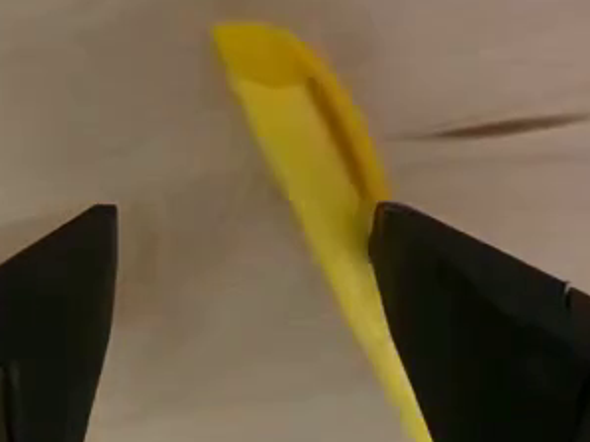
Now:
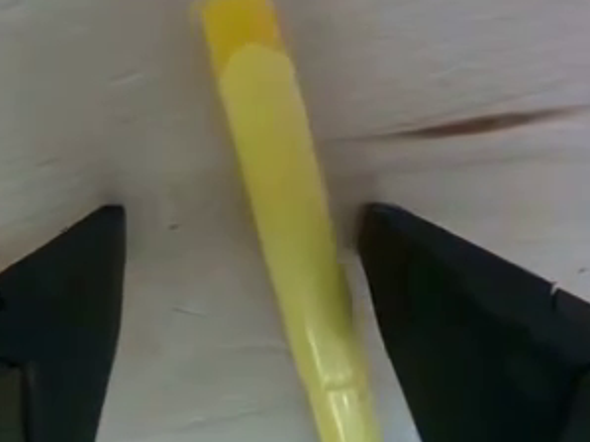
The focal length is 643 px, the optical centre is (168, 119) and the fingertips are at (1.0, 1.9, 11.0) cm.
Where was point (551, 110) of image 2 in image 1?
[571, 116]
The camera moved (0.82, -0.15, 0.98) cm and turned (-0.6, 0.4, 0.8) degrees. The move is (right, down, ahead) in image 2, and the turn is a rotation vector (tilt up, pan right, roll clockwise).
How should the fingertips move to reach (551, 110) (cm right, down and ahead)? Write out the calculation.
Match in image 1: (571, 116)
Lens distortion: small
Without the rotation = (571, 116) rotated by (0.6, -0.4, -0.8) degrees = (565, 104)
Shift in x = 565 − 551 = 14 px
Pixels from centre = 565 − 168 = 397 px
Depth = (focal length × move right − pixels from centre × move ahead) / shift = (643 × 0.82 − 397 × 0.98) / 14 = (527.26 − 389.06) / 14 = 138.2 / 14 = 9.9 cm
Right of the camera = (x − centre x) × depth / focal length = (551 − 168) × 9.9 / 643 = 5.9 cm
Down from the camera = (y − centre y) × depth / focal length = (110 − 119) × 9.9 / 643 = -0.1 cm
From the fingertips = (right, down, depth) − fingertips = (5.9, -0.1, 9.9) − (1.0, 1.9, 11.0) = (4.9, -2.0, -1.1) cm
Would the fingertips close on that exact spot? no
